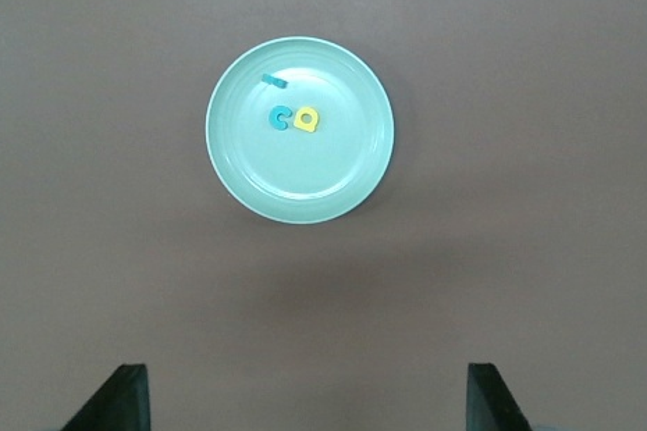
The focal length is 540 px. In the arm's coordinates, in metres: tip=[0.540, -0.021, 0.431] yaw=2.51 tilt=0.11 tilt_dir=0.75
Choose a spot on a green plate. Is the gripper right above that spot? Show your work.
Green plate: pixel (354, 166)
Spot straight below the gripper: (342, 150)
Gap right in the image ≈ 0.012 m
Gap up in the image ≈ -0.018 m
Image right, in the arm's axes = (cos(yaw), sin(yaw)) = (cos(2.51), sin(2.51)) = (-0.807, 0.590)
Image up, in the arm's axes = (-sin(yaw), cos(yaw)) = (-0.590, -0.807)
Move = gap right * image right + gap up * image up = 0.012 * (-0.807, 0.590) + (-0.018) * (-0.590, -0.807) = (0.001, 0.022) m
Goal = tip + move = (0.540, -0.021) + (0.001, 0.022) = (0.541, 0.001) m
Length of the move = sqrt(0.001^2 + 0.022^2) = 0.022 m
Lined up (within 0.02 m)? 0.022 >= 0.02, so no
